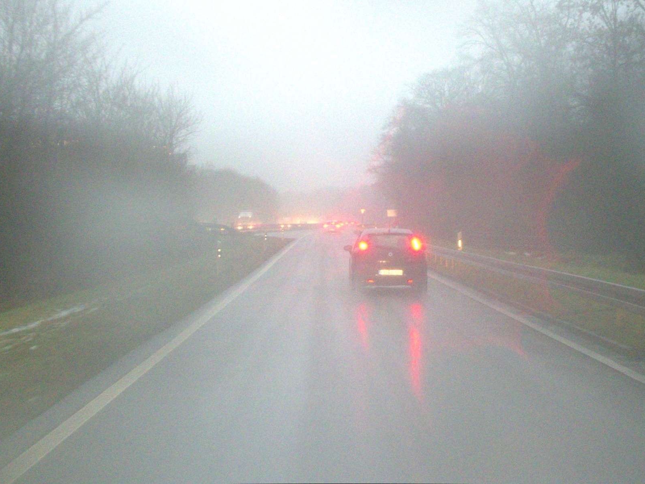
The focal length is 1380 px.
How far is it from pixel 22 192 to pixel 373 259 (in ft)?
29.1

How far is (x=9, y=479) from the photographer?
320 inches

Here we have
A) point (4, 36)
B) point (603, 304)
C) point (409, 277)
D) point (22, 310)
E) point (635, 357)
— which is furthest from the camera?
point (4, 36)

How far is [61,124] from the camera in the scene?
3880 centimetres

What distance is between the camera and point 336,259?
95.9ft

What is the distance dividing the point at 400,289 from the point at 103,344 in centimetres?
1248

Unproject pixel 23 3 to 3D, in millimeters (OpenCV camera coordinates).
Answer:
(-7834, -6198, 36318)

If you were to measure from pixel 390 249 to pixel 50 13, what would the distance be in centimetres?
1352

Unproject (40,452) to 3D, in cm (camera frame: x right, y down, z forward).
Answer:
(-187, 139, 921)

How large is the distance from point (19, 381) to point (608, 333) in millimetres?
8957

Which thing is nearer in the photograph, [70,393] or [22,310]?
[70,393]

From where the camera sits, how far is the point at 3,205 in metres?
31.8

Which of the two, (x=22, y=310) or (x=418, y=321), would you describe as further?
(x=418, y=321)

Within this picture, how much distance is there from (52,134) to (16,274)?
11.4 metres

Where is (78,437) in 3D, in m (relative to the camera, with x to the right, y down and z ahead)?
(-1.74, 1.39, 9.92)

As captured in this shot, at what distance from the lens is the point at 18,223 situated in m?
32.9

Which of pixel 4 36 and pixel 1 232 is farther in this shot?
pixel 4 36

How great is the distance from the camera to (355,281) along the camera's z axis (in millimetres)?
29172

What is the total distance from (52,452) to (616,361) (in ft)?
26.5

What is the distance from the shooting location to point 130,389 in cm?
1258

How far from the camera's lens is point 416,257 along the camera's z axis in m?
29.2

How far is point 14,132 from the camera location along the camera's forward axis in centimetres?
3754

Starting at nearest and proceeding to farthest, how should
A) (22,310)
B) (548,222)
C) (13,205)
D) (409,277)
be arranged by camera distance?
(22,310) < (409,277) < (13,205) < (548,222)
